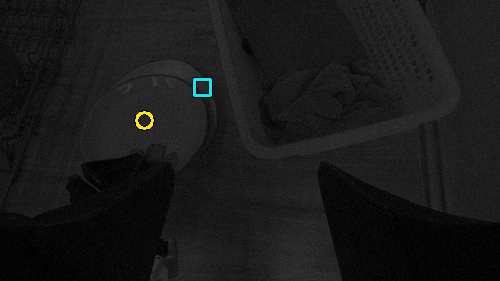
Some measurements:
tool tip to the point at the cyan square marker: 0.295 metres.
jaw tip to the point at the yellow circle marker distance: 0.319 metres.
